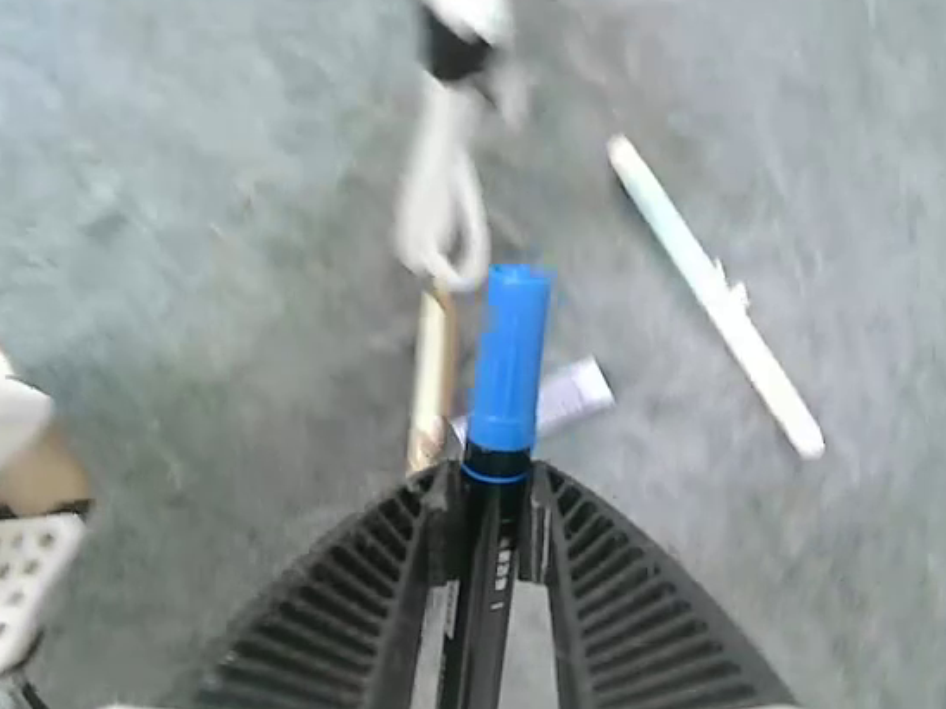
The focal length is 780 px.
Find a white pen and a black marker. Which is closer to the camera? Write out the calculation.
White pen: at (712, 292), depth ≈ 32.4 cm
Black marker: at (508, 352), depth ≈ 12.7 cm
Depths: 12.7 < 32.4
Closer to the camera: black marker
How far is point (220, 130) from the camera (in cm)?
31.5
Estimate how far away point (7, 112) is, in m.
0.306
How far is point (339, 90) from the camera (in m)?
0.324
